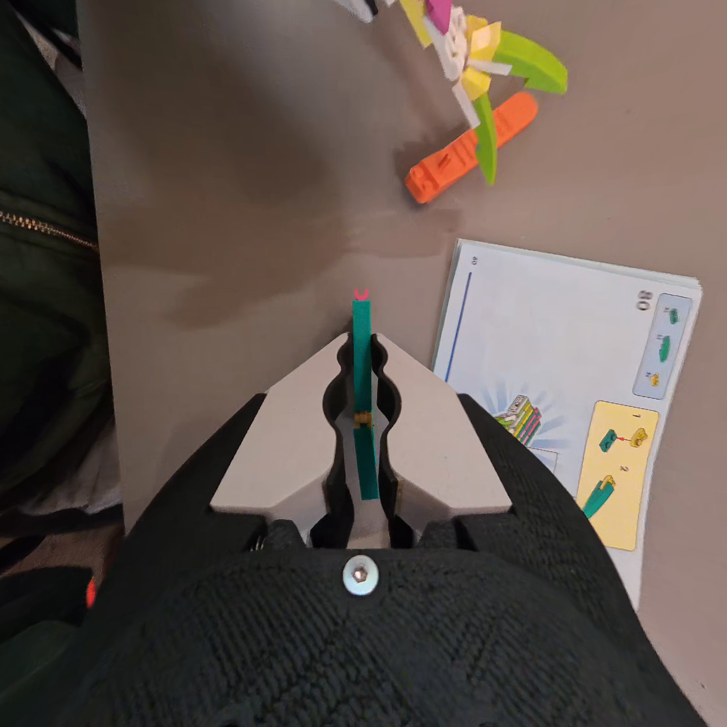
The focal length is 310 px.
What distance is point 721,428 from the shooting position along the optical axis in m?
0.17

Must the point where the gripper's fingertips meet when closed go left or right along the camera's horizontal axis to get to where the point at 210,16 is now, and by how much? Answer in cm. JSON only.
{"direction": "left", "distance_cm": 7.8}

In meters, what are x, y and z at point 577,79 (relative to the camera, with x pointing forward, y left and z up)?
(0.154, -0.108, 0.143)

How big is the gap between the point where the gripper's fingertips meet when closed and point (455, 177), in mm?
92

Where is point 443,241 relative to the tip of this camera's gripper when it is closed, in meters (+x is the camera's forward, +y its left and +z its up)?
(0.009, -0.043, 0.051)

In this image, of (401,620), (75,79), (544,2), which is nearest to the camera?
(401,620)

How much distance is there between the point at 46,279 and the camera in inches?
6.40

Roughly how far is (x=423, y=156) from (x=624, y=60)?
0.356 ft

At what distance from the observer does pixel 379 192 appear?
6.35 inches

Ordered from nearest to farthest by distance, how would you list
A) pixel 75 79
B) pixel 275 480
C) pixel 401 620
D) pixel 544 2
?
pixel 401 620, pixel 275 480, pixel 544 2, pixel 75 79

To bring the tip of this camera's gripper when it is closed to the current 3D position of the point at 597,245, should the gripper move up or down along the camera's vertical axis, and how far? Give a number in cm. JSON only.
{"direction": "up", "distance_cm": 4.8}

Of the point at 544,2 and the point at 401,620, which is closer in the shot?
the point at 401,620

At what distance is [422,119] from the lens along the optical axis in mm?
158

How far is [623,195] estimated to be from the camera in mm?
158

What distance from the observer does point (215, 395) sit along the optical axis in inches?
6.76

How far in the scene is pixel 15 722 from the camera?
0.403 feet

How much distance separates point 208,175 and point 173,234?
3.7 cm

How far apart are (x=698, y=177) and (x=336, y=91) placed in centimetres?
19.0

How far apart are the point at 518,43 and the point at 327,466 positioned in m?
0.15

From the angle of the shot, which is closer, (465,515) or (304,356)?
(465,515)

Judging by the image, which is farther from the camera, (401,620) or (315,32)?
(315,32)

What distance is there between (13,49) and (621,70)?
304mm

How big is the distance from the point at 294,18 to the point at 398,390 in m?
0.20

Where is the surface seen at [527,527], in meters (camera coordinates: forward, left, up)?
(0.060, -0.033, -0.032)

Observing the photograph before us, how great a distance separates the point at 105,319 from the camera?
192 millimetres

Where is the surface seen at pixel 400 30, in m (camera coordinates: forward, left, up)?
(0.154, -0.019, 0.169)

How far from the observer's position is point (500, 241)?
16.2 cm
